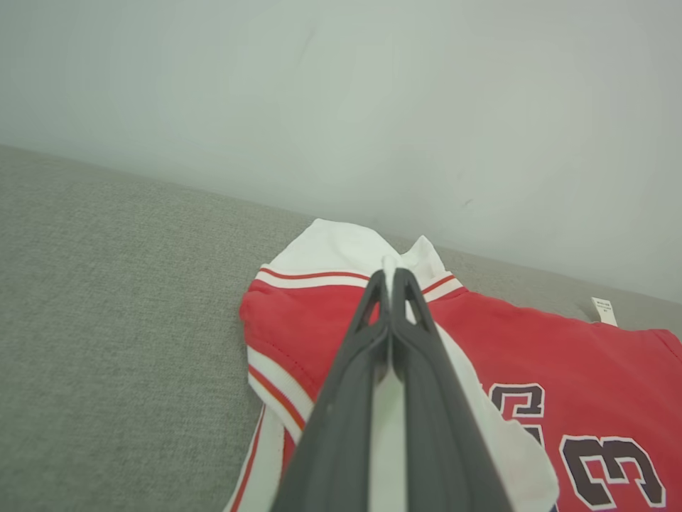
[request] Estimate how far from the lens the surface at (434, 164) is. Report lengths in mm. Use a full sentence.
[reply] Looking through the camera, the surface at (434, 164) is about 461 mm away.
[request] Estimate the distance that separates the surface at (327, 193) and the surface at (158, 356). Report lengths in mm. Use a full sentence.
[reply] The surface at (327, 193) and the surface at (158, 356) sit about 337 mm from each other.
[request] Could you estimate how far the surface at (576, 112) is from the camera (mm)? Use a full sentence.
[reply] The depth of the surface at (576, 112) is 417 mm.
